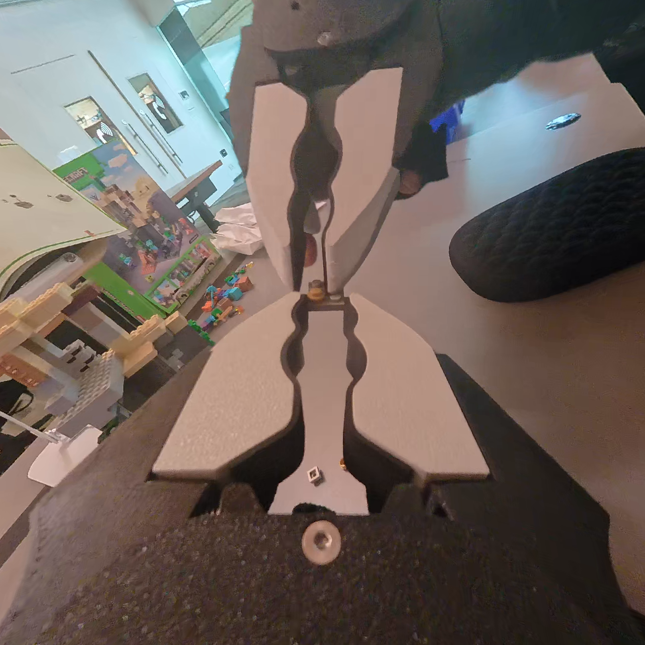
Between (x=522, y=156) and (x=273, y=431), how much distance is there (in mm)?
465

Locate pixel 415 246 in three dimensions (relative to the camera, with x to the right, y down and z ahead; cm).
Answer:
(10.6, -8.7, 36.3)

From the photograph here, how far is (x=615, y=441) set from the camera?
0.156 m

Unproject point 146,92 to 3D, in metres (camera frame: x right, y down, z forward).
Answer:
(-2.656, -3.491, 4.890)

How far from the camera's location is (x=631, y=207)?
22.6 cm

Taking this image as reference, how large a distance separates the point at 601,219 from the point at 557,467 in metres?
0.252

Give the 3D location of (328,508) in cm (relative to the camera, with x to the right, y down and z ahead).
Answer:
(0.4, 11.6, 20.2)

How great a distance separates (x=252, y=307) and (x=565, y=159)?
0.409 m

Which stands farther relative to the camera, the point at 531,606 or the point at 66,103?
the point at 66,103

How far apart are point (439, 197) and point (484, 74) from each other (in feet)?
0.748

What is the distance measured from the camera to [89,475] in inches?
2.44

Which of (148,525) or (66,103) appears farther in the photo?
(66,103)

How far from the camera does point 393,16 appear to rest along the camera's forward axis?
12.5 cm

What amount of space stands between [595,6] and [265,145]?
22.4 cm

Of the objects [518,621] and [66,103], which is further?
[66,103]

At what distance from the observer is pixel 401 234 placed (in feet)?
1.302

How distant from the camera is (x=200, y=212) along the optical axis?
239.4 centimetres

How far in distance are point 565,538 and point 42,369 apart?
333 millimetres

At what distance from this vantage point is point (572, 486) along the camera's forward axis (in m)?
0.061

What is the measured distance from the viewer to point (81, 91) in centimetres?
421.1

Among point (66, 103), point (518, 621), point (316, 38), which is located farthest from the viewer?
point (66, 103)

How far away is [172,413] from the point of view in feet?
0.245

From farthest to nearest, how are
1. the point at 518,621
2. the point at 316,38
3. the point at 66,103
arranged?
1. the point at 66,103
2. the point at 316,38
3. the point at 518,621
